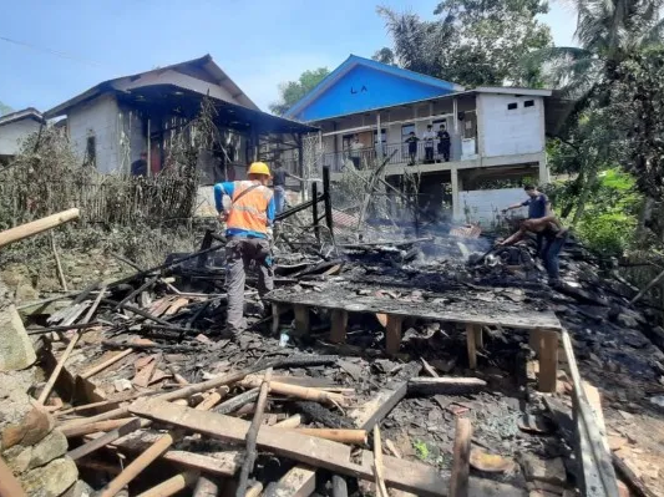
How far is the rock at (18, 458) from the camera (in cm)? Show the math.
Edge pixels: (3, 454), (32, 454)
Physical span ≈ 13.2 cm
Span in the image = 32 - 3 = 29 px
Focal length ≈ 420 px
Distance from the camera = focal length * physical span / span in the image = 420 * 13.2 / 29 = 191.2 cm
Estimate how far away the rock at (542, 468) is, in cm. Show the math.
Edge pixels: (519, 464), (566, 472)
Physical span ≈ 29.2 cm
Span in the image = sqrt((566 - 519)^2 + (472 - 464)^2) = 48 px
Distance from the camera = focal length * physical span / span in the image = 420 * 29.2 / 48 = 255.5 cm
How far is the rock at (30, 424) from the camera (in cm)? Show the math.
Edge pixels: (2, 449), (49, 412)
Physical span ≈ 28.0 cm
Span in the image = sqrt((49 - 2)^2 + (449 - 412)^2) = 60 px
Distance from the camera = focal length * physical span / span in the image = 420 * 28.0 / 60 = 196.0 cm
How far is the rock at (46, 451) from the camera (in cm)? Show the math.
Edge pixels: (29, 466), (65, 436)
Physical span ≈ 22.8 cm
Span in the image = sqrt((65 - 29)^2 + (466 - 436)^2) = 47 px
Distance from the camera = focal length * physical span / span in the image = 420 * 22.8 / 47 = 203.7 cm
